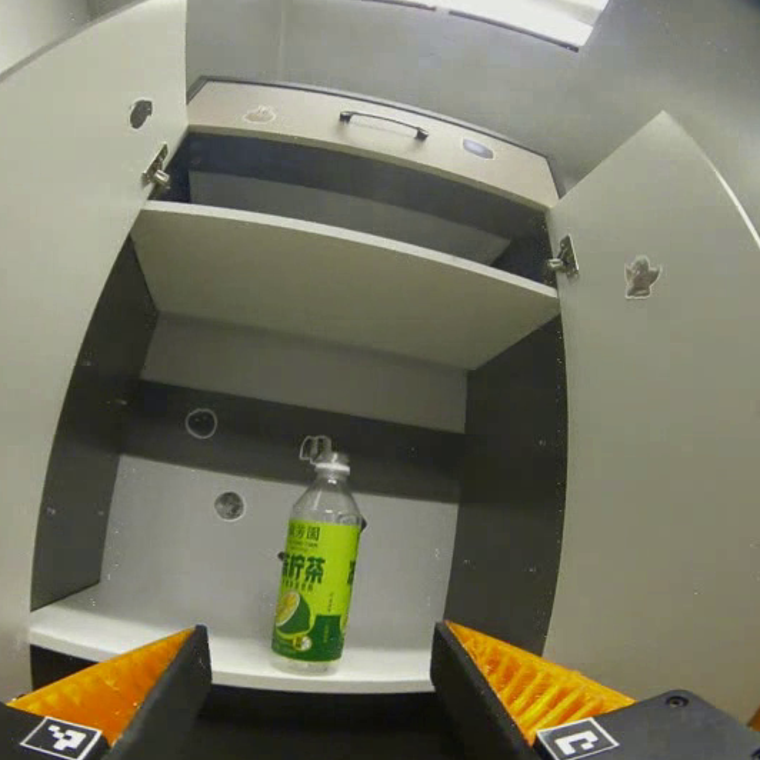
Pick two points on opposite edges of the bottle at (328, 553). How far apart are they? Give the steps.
Physical span ≈ 5.9 cm
Edges: (285, 545), (358, 559)
Apparent span = √((358 - 285)² + (559 - 545)²) = 74 px
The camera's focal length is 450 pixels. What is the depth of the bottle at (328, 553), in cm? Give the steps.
Depth = focal length · physical span / apparent span = 450 · 5.9 / 74 = 35.9 cm
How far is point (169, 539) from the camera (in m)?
0.545
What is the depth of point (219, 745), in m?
0.407
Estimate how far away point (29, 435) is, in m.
0.259
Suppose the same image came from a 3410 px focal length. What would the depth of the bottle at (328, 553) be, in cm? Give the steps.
Depth = focal length · physical span / apparent span = 3410 · 5.9 / 74 = 271.9 cm
